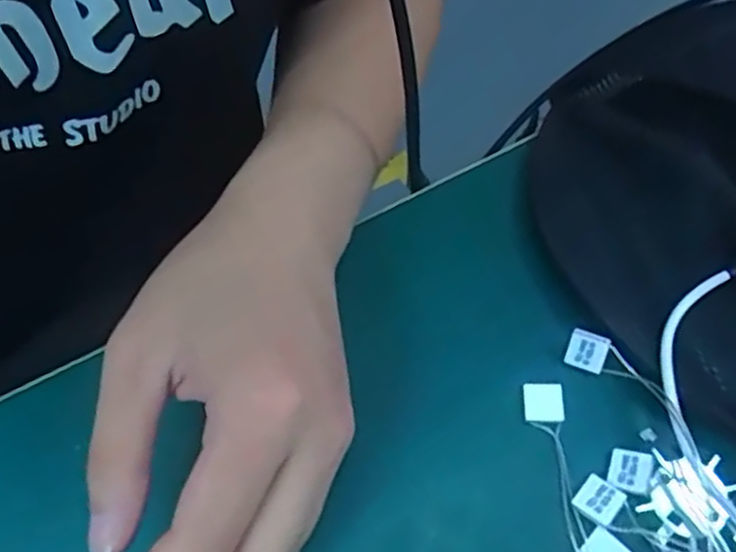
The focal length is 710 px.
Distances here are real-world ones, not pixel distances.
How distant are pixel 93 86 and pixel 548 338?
214 millimetres

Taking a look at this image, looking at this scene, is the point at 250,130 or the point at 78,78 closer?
the point at 78,78

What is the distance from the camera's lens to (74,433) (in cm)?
28.9

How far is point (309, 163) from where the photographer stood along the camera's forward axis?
0.279 meters

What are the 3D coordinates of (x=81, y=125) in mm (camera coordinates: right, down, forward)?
(-120, -63, 298)

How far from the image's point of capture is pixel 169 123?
0.421 metres

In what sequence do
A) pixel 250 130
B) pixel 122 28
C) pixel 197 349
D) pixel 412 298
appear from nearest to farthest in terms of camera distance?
pixel 197 349 → pixel 122 28 → pixel 412 298 → pixel 250 130

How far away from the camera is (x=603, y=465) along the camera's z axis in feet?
0.911

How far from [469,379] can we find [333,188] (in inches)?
4.05

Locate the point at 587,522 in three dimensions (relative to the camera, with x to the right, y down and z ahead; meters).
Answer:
(0.084, 0.094, 0.267)

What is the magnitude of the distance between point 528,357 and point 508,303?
2.6 cm

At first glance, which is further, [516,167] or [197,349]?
[516,167]

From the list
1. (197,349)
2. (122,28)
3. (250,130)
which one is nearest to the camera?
(197,349)

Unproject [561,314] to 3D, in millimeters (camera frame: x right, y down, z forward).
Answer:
(83, 16, 302)

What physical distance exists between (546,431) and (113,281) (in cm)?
27.5

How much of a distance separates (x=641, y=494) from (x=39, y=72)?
282 mm

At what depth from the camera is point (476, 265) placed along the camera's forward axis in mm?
327

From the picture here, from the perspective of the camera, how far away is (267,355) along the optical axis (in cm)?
21.0

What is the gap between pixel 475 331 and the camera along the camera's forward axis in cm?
31.8

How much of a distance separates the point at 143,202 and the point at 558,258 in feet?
0.829

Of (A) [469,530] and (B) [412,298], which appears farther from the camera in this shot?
(B) [412,298]

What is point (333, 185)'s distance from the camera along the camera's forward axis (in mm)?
285

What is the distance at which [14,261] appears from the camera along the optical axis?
1.381 ft
